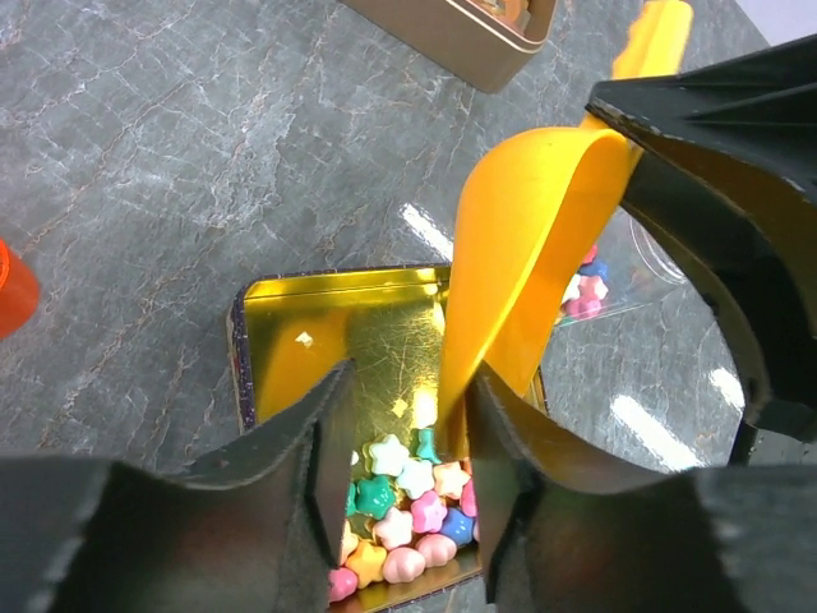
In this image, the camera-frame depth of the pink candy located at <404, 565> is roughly 275 mm.
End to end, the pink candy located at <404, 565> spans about 24 mm.
